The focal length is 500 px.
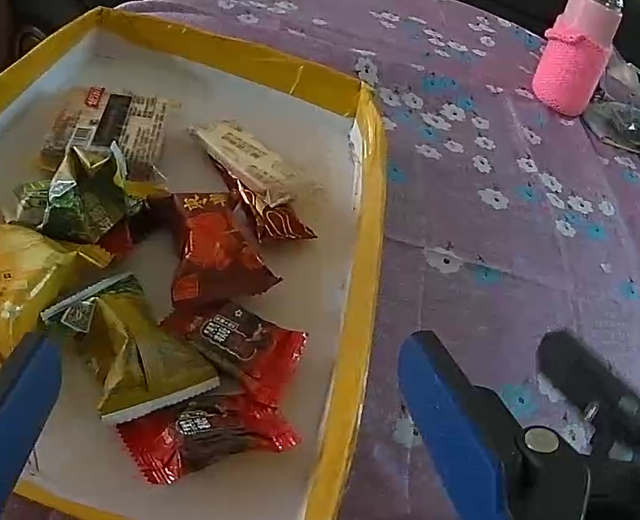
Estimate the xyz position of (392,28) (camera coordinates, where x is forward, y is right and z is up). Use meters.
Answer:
(0.572, 0.099, 0.282)

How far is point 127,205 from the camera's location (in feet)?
0.71

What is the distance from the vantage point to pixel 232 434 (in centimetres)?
17.7

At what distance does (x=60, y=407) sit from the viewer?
17.4cm

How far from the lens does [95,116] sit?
264mm

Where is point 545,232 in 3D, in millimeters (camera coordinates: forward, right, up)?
(361, 177, 16)

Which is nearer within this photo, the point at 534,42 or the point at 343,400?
the point at 343,400

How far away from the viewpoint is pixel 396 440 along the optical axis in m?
0.22

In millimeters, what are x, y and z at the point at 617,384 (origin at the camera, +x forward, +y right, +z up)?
(139, 98, -42)

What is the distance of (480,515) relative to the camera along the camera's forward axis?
76 mm

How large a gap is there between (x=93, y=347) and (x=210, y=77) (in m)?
0.24

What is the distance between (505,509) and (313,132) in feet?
1.03

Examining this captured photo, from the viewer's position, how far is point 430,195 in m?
0.35

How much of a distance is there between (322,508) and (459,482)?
8.3 centimetres

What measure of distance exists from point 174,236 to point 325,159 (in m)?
0.14

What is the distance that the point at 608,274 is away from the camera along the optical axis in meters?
0.35

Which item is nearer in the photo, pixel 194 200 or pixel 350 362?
pixel 350 362

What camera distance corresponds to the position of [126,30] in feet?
1.08

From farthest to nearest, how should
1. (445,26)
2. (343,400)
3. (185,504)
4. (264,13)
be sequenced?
(445,26)
(264,13)
(343,400)
(185,504)

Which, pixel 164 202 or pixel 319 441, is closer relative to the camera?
pixel 319 441

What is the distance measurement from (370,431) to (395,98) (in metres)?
0.31

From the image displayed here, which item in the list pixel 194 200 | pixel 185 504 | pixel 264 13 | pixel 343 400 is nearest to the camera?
pixel 185 504

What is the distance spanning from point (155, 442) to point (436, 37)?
59.1 centimetres
